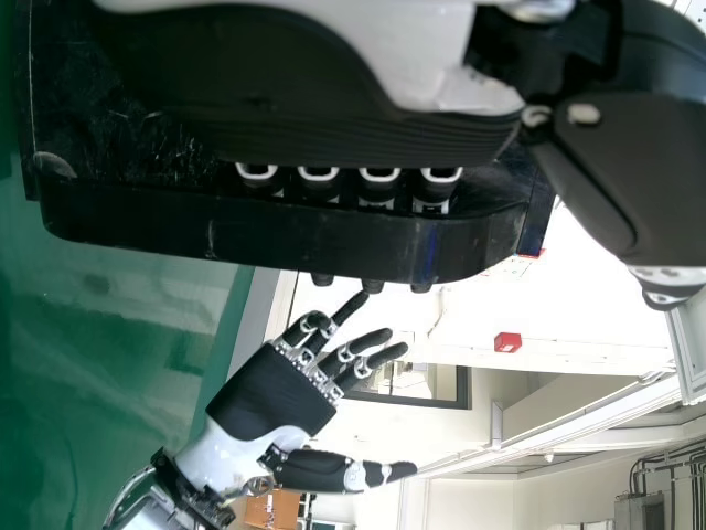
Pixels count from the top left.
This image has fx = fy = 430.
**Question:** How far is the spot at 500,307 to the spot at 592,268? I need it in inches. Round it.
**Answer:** Roughly 12 inches.

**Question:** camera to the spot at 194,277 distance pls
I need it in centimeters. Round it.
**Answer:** 48 centimeters from the camera.

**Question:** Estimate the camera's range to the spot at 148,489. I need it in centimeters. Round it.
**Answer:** That's 24 centimeters.

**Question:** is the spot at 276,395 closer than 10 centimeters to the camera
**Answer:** no

